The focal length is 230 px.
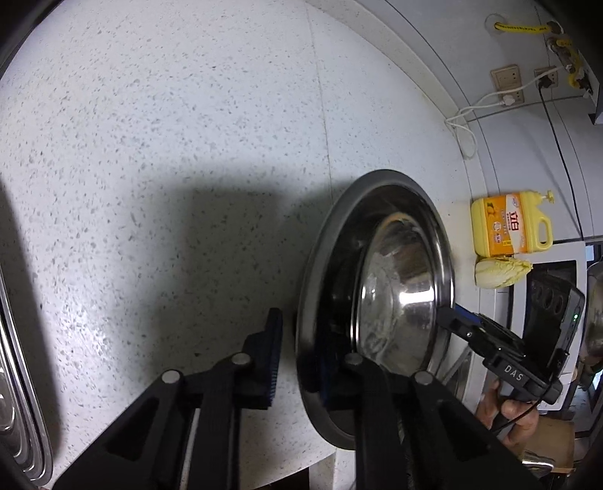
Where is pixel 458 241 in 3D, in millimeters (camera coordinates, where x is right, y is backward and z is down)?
(268, -321, -19)

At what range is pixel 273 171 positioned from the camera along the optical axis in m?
0.121

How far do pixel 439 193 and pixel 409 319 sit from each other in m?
0.217

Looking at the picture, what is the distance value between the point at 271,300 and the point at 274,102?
4.74 inches

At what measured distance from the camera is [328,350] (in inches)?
3.36

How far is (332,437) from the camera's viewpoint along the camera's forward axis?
8.2cm

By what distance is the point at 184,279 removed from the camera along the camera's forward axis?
0.296ft

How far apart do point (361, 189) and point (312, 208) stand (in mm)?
33

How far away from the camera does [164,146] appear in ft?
0.284

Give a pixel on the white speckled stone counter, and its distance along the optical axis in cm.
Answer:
(188,132), 9.3 cm

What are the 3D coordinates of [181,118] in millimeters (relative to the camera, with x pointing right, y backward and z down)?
(-59, -91, -67)

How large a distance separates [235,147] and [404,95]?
12.29 inches

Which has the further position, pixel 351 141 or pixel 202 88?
pixel 351 141

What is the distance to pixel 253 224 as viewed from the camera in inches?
4.41

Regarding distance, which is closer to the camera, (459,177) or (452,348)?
(452,348)

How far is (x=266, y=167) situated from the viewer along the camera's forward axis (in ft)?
0.389

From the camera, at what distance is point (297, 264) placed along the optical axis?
125mm

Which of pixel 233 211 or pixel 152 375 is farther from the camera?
pixel 233 211
